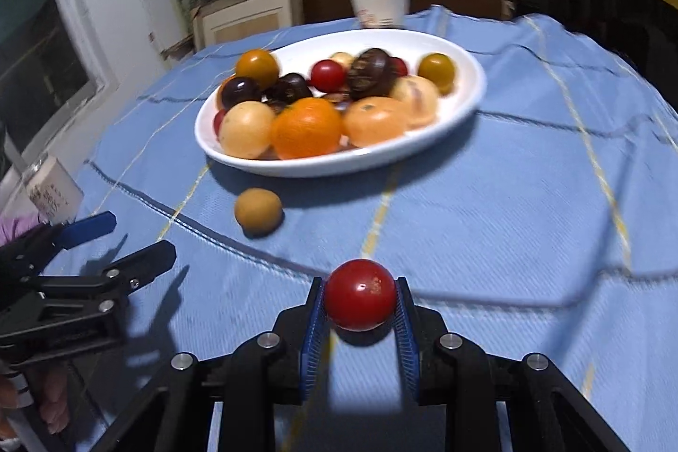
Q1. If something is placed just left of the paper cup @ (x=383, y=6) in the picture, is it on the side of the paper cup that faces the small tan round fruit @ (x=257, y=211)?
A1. yes

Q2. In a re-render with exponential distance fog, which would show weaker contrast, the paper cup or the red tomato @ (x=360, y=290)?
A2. the paper cup

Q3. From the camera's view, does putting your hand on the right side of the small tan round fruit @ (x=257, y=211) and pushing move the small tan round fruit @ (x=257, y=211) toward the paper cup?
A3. no

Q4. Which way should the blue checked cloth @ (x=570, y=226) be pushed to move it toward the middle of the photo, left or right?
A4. left

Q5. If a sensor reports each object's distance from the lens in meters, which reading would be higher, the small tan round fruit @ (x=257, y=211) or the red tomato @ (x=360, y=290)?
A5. the small tan round fruit

